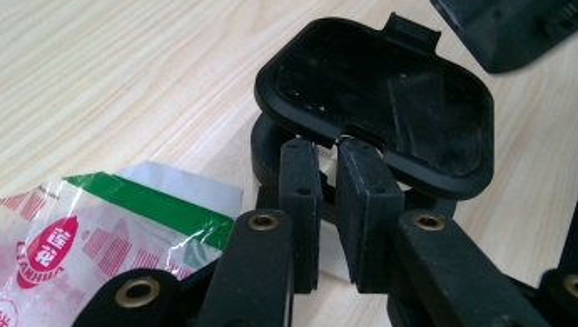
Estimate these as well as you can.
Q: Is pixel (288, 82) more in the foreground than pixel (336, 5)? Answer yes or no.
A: Yes.
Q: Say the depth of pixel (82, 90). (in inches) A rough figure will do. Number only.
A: 9
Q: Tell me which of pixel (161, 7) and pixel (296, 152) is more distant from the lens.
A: pixel (161, 7)
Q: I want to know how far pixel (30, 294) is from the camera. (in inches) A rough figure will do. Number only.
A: 5
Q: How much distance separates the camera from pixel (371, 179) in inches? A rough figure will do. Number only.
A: 3
